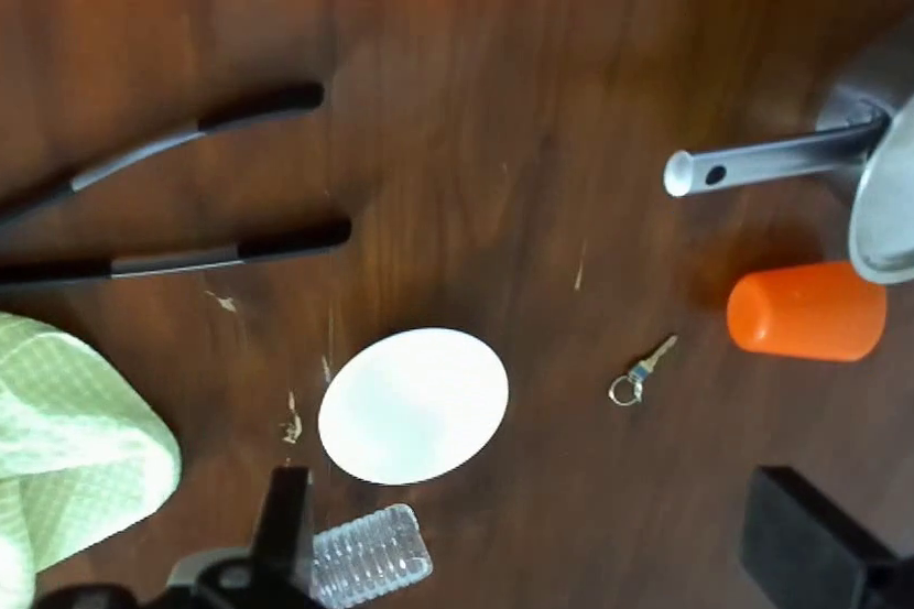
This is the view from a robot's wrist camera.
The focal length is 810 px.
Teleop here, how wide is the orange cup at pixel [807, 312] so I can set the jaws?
Around 67 mm.
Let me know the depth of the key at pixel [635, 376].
Around 647 mm.
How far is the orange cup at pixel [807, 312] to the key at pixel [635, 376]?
Around 130 mm.
